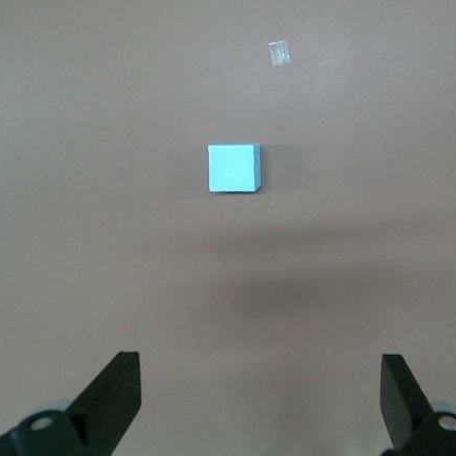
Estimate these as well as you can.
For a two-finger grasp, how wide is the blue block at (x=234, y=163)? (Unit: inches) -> about 2.6 inches
